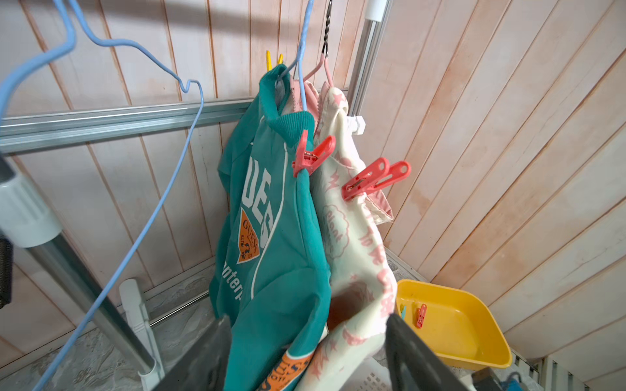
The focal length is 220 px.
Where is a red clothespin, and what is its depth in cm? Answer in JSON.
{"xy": [309, 160], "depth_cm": 17.6}
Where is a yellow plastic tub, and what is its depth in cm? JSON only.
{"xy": [461, 333], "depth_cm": 54.2}
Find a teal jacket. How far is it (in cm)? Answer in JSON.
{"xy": [270, 287], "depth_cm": 20.3}
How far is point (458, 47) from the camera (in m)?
0.484
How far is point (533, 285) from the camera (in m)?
0.518
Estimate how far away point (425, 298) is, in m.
0.583
